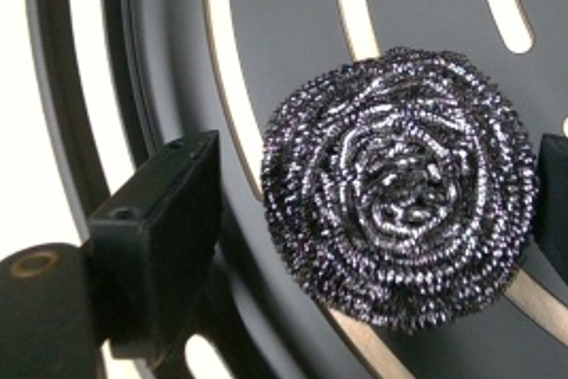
[INFO] the round steel-wool scourer at (403, 184) - width (cm): 4.6
